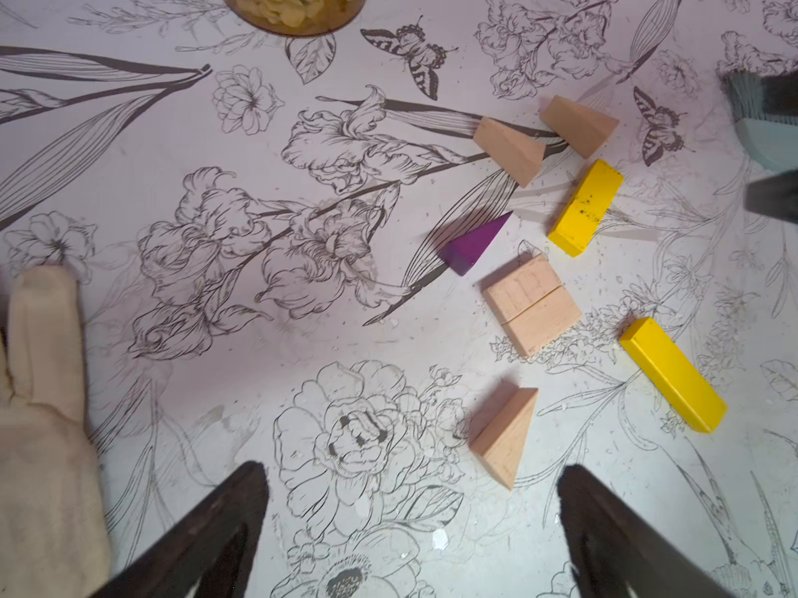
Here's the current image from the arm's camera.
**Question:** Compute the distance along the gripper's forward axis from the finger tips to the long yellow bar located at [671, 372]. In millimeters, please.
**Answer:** about 153 mm

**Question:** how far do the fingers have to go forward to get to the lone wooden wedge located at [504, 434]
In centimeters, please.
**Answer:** about 9.8 cm

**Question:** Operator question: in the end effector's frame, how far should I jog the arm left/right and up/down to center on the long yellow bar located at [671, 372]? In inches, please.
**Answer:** right by 8.2 in, then down by 3.5 in

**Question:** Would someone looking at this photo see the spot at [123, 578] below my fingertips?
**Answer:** yes

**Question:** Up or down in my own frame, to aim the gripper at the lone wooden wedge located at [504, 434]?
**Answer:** down

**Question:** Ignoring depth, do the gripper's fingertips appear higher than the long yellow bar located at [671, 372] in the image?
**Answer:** no

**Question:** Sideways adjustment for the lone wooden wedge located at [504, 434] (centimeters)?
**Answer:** right by 6.0 cm

